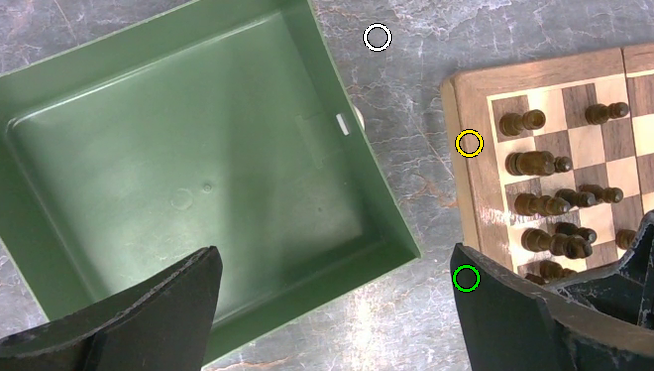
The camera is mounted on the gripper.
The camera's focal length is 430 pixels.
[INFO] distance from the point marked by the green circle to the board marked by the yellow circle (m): 0.190
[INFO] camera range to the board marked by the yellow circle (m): 0.301
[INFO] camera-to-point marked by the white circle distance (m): 0.313
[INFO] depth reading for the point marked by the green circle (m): 0.129
